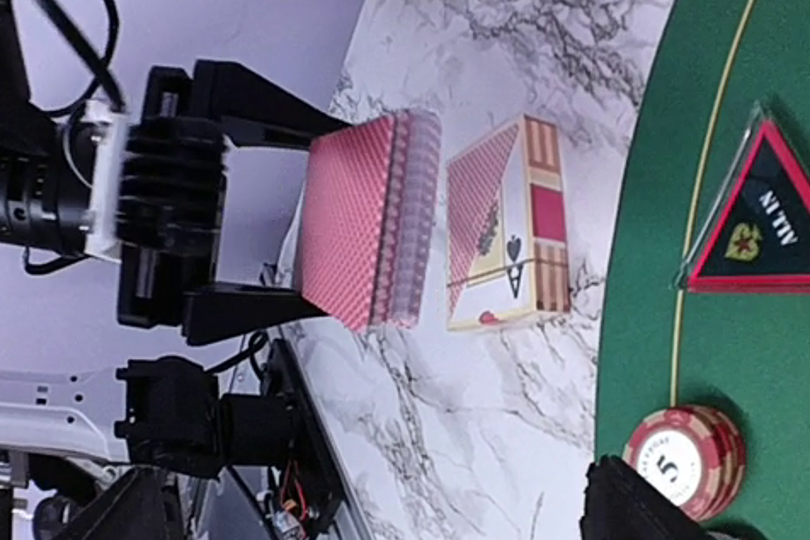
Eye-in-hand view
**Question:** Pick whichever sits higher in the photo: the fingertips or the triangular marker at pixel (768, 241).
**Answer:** the triangular marker at pixel (768, 241)

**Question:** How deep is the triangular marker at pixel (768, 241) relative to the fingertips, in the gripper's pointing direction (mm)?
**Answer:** 71 mm

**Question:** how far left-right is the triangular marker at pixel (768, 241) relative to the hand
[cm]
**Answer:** right by 12.3 cm

